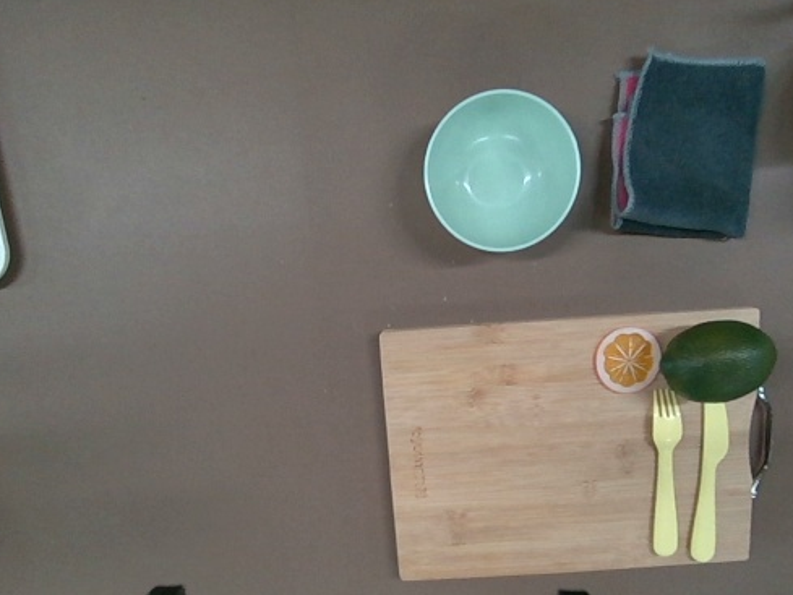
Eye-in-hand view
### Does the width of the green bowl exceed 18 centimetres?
Nope

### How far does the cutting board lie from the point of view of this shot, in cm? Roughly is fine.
Depth: 57 centimetres.

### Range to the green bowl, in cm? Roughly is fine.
The depth is 51 centimetres.

